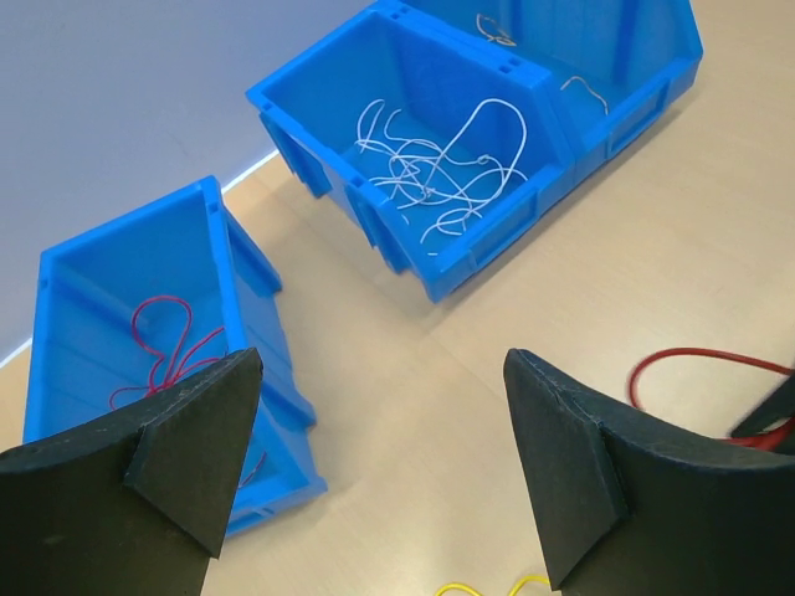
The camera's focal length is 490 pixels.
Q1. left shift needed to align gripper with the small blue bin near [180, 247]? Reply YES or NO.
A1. YES

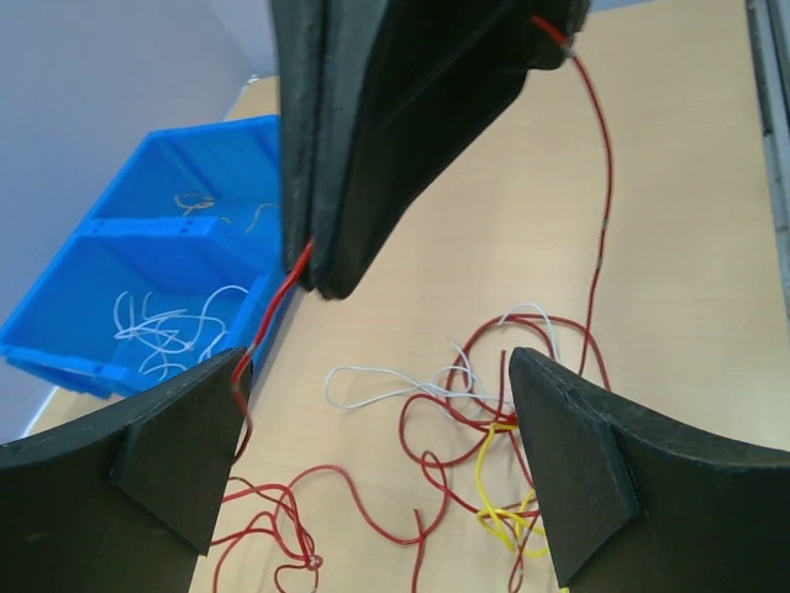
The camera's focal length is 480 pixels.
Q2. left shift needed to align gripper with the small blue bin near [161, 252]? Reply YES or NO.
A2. YES

